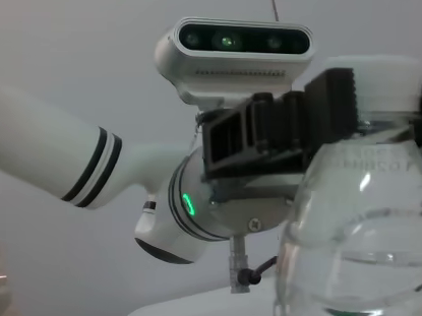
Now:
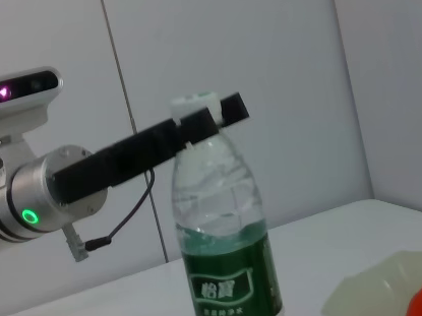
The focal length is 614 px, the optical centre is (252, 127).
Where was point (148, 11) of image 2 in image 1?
out of view
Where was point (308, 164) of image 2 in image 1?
out of view
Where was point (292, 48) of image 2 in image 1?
out of view
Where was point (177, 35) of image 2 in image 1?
[348, 12]
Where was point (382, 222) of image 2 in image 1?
out of view
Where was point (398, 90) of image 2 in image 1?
out of view
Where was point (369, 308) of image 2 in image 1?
out of view
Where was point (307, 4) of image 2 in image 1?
out of view
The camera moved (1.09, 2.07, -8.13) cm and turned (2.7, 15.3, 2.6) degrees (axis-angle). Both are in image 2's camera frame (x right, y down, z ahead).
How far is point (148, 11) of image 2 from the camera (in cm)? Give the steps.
In image 1: out of view, so can't triangulate
Depth by eye ≈ 84.4 cm
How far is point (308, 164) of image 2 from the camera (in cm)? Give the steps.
In image 1: out of view, so can't triangulate
Depth by eye ≈ 94.7 cm
